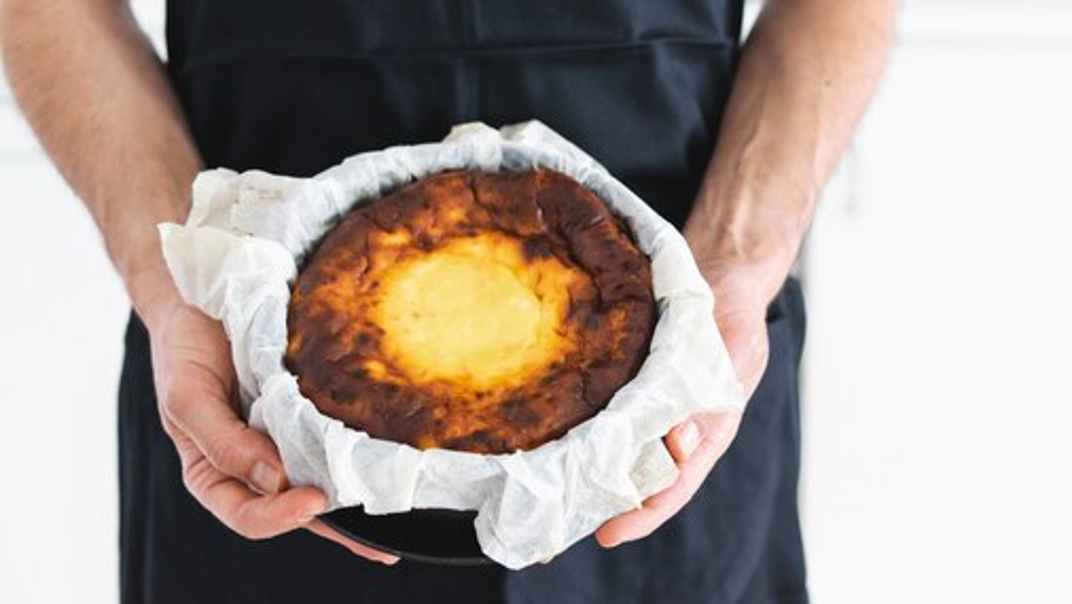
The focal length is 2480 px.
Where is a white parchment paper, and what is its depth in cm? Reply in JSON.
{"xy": [405, 477], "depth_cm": 111.6}
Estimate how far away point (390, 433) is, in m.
1.142
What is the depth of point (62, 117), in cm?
142.3
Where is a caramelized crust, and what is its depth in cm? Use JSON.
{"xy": [473, 314], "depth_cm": 120.3}
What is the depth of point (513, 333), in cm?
120.1
